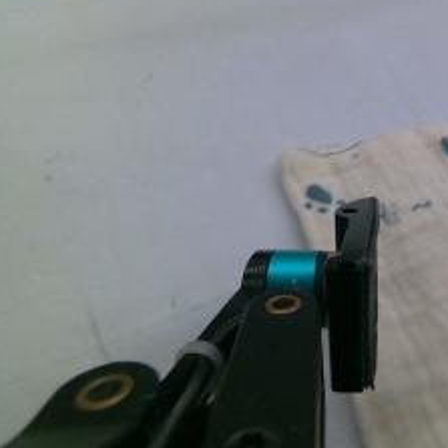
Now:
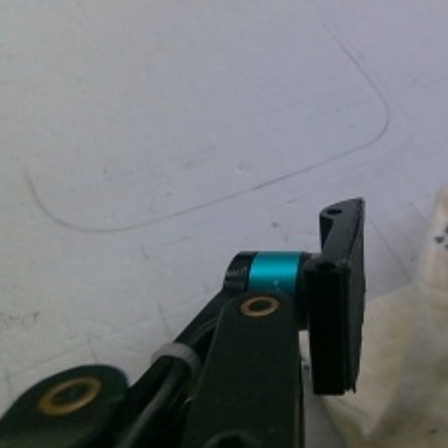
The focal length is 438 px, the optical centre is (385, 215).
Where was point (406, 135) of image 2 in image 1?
out of view
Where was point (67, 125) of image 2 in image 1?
[132, 244]
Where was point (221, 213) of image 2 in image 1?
hidden
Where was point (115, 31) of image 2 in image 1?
[181, 118]
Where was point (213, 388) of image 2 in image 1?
on the gripper
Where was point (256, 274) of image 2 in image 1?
on the gripper
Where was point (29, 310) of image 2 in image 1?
out of view
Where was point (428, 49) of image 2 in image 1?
out of view
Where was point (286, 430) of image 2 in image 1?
on the gripper
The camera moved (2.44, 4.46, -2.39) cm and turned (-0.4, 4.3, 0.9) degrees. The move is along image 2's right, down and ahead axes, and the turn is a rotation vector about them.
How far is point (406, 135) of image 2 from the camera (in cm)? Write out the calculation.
In image 1: out of view, so can't triangulate
Depth by eye ≈ 20.1 cm
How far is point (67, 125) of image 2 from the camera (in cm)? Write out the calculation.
In image 1: (132, 244)
Lens distortion: too large to triangulate
Depth by eye ≈ 16.5 cm
